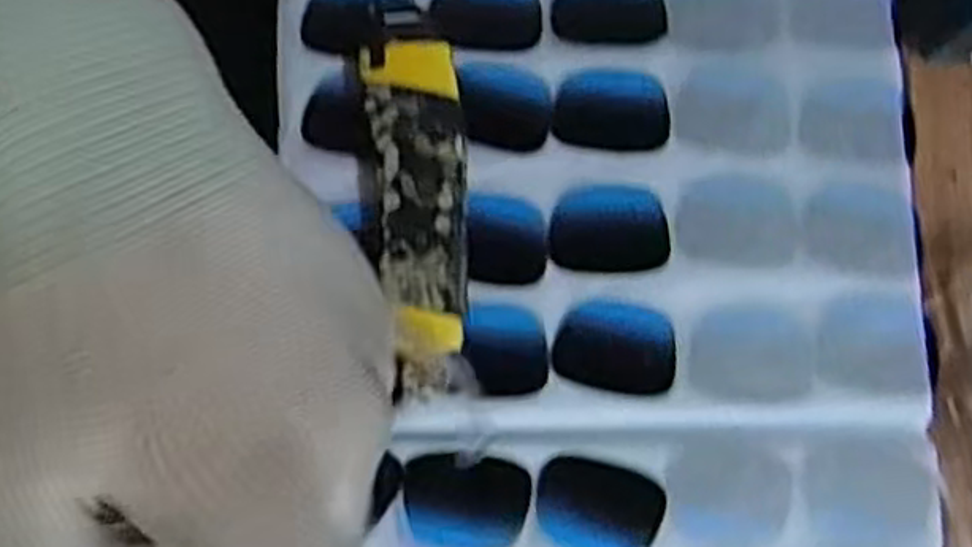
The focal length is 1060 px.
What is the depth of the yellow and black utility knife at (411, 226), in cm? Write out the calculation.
Opposite edges: (401, 6), (441, 392)
Physical size across the line of sight: about 15.5 cm
Apparent size = sqrt((441 - 401)^2 + (392 - 6)^2) = 388 px
Distance = focal length * physical size / apparent size = 1060 * 15.5 / 388 = 42.3 cm
